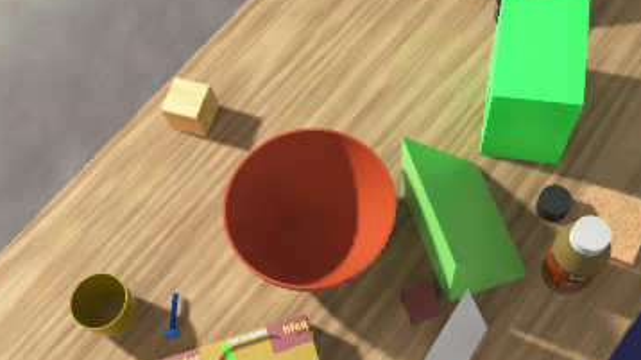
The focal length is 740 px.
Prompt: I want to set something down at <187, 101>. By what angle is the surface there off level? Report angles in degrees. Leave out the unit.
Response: 0

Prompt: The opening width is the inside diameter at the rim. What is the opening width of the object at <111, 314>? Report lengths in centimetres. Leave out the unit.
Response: 5.1

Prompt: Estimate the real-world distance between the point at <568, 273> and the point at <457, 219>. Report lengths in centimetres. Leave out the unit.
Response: 10.5

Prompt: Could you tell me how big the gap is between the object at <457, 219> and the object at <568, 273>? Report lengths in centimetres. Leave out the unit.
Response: 1.3

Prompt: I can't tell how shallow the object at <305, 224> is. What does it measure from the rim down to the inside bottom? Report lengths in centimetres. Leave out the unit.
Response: 8.0

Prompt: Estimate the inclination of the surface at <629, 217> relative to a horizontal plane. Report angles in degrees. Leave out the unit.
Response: 11

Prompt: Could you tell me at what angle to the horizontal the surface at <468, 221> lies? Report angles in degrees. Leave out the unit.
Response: 54

